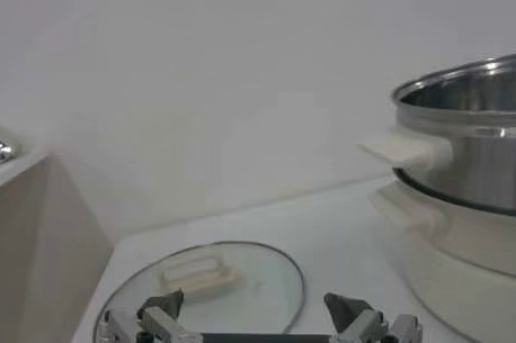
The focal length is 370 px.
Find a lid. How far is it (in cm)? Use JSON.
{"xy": [237, 278], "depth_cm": 51.6}
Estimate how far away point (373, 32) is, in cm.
62.2
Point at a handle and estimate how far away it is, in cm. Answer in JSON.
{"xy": [412, 150], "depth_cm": 28.9}
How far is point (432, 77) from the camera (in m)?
0.42
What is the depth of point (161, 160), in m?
0.68
